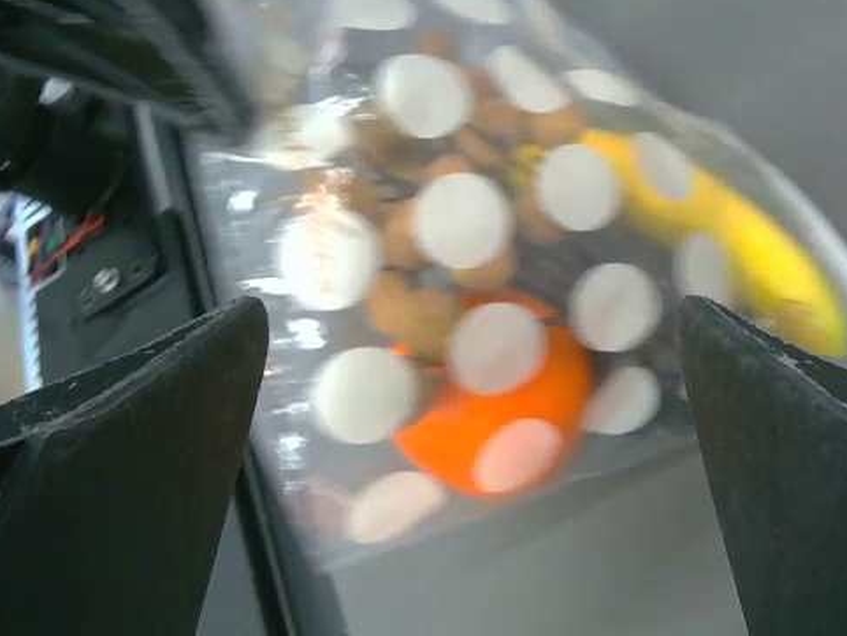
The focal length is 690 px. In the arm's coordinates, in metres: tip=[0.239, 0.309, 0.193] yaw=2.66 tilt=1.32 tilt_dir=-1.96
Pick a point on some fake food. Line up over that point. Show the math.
Fake food: at (489, 424)
Where the gripper would land: (549, 377)
Gap right in the picture ≈ -0.018 m
Gap up in the picture ≈ -0.013 m
Picture right, in the arm's axes = (cos(yaw), sin(yaw)) = (cos(2.66), sin(2.66)) = (-0.886, 0.463)
Picture up, in the arm's axes = (-sin(yaw), cos(yaw)) = (-0.463, -0.886)
Move = gap right · picture right + gap up · picture up = -0.018 · (-0.886, 0.463) + (-0.013) · (-0.463, -0.886) = (0.022, 0.003) m
New position = tip + move = (0.239, 0.309) + (0.022, 0.003) = (0.261, 0.312) m
Length of the move = √(0.022² + 0.003²) = 0.022 m
Lined up to begin with (within 0.02 m)? 0.022 ≥ 0.02, so no
